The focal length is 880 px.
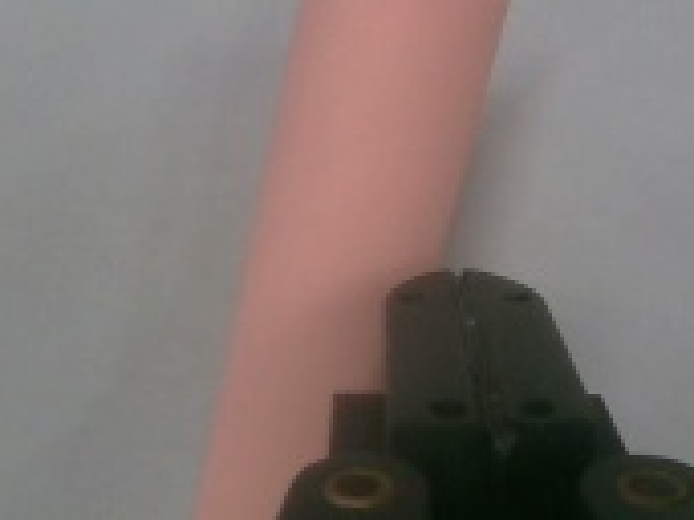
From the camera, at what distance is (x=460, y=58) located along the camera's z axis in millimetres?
102

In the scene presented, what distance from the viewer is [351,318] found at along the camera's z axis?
0.095 metres

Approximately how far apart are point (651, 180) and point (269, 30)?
7.2cm

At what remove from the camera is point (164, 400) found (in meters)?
0.134

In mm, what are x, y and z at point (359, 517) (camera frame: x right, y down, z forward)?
(1, 19, 63)

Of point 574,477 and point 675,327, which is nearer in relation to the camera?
point 574,477

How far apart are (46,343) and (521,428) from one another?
8.9cm

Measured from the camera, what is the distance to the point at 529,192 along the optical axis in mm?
148

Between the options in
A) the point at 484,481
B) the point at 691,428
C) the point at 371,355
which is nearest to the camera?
the point at 484,481

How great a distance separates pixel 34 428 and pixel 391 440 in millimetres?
78

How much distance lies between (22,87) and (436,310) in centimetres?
9.7

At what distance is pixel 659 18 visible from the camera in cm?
16.3

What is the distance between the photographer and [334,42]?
102 millimetres

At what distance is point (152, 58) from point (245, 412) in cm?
8.2

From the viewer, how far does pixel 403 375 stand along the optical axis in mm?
79

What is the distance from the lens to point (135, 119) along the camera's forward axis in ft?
0.501

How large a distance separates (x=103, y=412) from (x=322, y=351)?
52mm

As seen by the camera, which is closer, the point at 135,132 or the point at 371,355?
the point at 371,355

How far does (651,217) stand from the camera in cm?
14.7

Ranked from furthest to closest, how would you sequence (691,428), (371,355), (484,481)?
(691,428), (371,355), (484,481)

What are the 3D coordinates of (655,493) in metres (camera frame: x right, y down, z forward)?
(0.024, 0.018, 0.066)

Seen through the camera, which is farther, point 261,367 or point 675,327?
point 675,327

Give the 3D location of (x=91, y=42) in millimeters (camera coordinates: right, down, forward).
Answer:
(-45, -38, 158)
